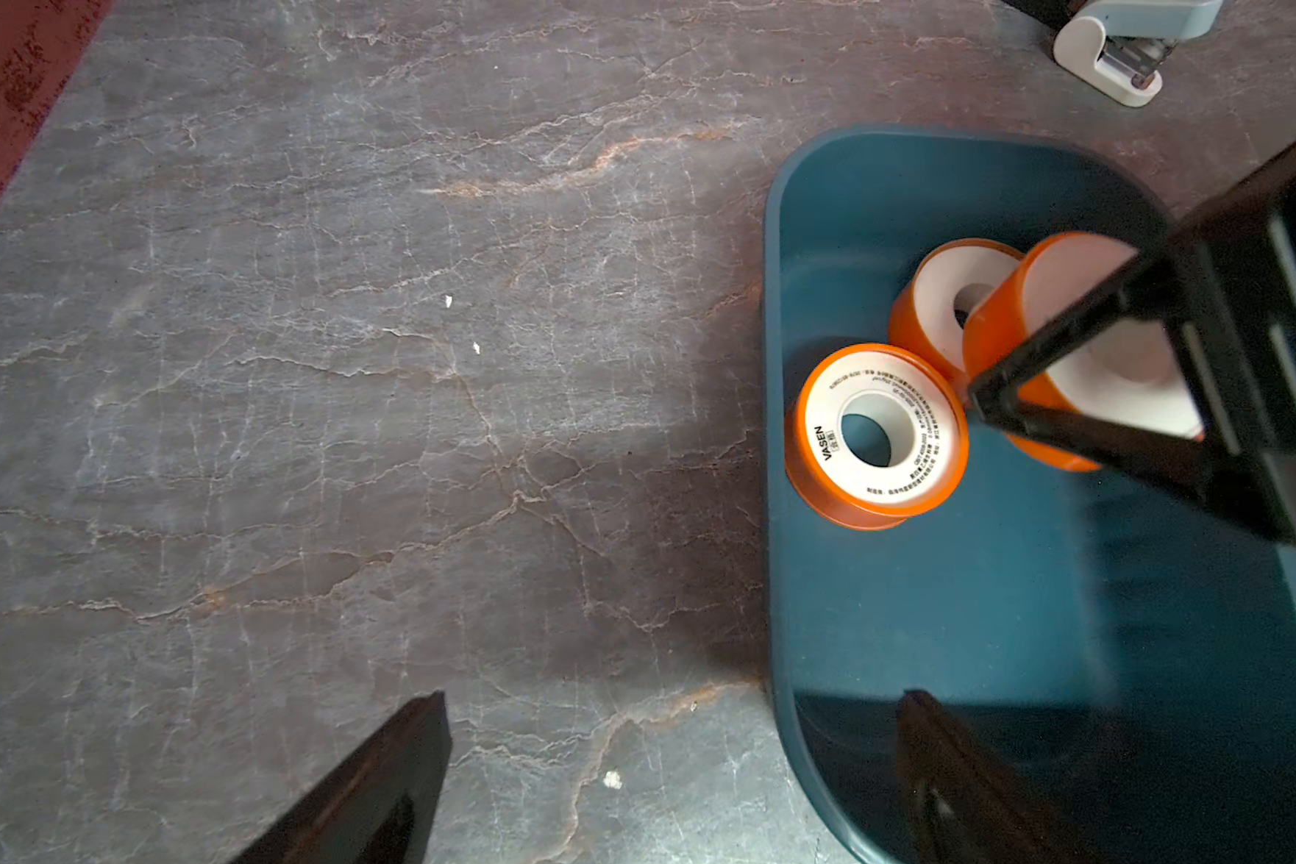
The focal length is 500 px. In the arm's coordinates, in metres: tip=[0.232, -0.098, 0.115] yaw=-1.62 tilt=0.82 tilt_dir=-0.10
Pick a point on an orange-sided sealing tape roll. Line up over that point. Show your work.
Orange-sided sealing tape roll: at (876, 381)
Spot straight below the gripper: (653, 672)
Error right in the picture ≈ 0.092 m
Error up in the picture ≈ 0.107 m
Picture right, in the arm's axes = (cos(yaw), sin(yaw)) = (cos(-1.62), sin(-1.62)) = (-0.049, -0.999)
Picture up, in the arm's axes = (-sin(yaw), cos(yaw)) = (0.999, -0.049)
Move = error right * picture right + error up * picture up = 0.092 * (-0.049, -0.999) + 0.107 * (0.999, -0.049) = (0.102, -0.097) m
New position = tip + move = (0.232, -0.098) + (0.102, -0.097) = (0.334, -0.195) m
Length of the move = sqrt(0.102^2 + (-0.097)^2) = 0.141 m
Lined up to begin with (within 0.02 m)? 0.141 >= 0.02, so no
